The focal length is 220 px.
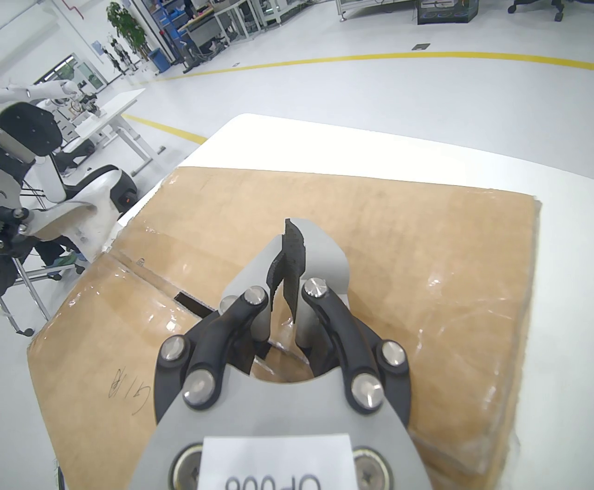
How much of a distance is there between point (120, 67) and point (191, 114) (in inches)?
192.48

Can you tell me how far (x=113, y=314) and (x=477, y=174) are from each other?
42.5 cm

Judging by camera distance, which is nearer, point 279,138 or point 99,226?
point 99,226

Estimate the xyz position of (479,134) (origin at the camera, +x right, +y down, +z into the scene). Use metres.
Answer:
(0.991, -0.538, 1.029)

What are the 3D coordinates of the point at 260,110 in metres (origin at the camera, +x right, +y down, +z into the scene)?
(-0.235, -1.239, 2.067)

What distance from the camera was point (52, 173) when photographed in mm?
1552

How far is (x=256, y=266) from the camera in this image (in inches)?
4.02

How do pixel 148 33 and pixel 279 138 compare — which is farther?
pixel 148 33

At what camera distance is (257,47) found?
3366 mm

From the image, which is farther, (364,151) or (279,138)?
(279,138)

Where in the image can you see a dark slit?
(190, 301)

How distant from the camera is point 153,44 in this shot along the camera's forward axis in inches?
183.68

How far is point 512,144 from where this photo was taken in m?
0.935

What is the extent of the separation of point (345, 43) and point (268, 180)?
2.957 metres

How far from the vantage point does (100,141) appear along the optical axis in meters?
3.509

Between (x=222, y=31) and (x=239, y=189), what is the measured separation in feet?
19.094

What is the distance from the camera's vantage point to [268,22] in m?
3.874

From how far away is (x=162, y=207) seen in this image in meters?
0.219
